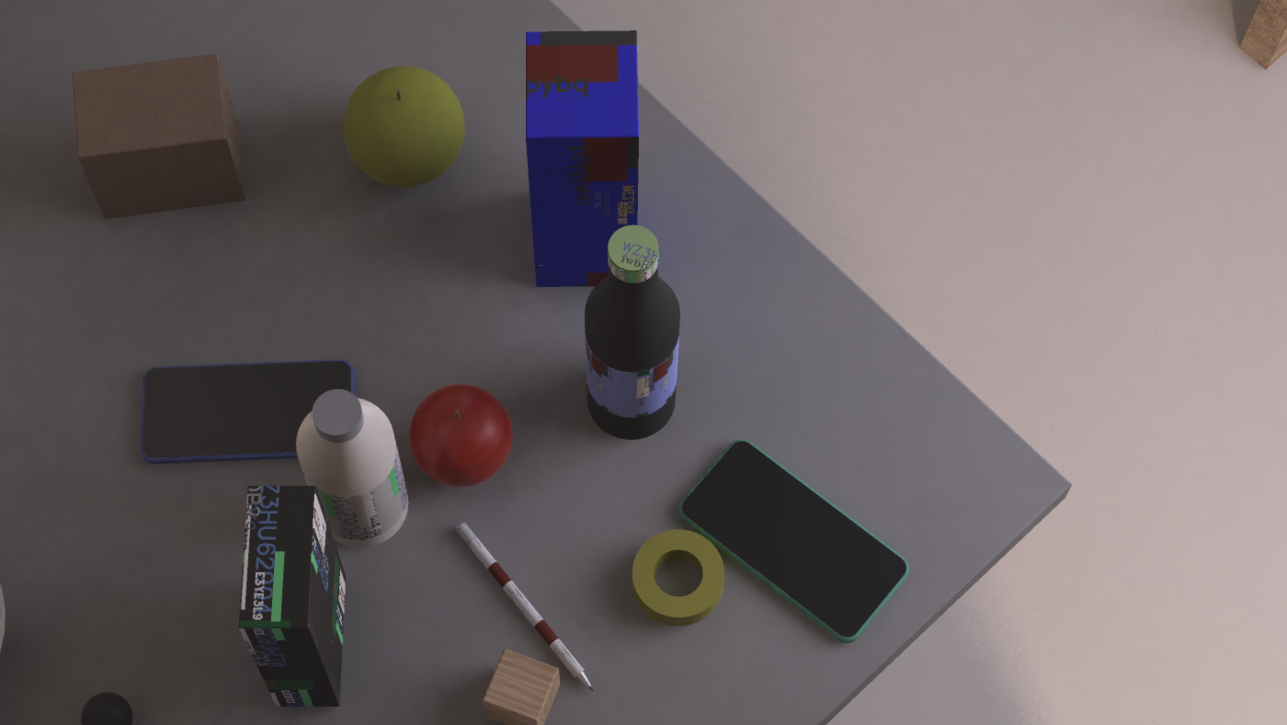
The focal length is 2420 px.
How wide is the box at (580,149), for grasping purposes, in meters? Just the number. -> 0.07
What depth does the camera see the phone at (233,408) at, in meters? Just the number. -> 1.62
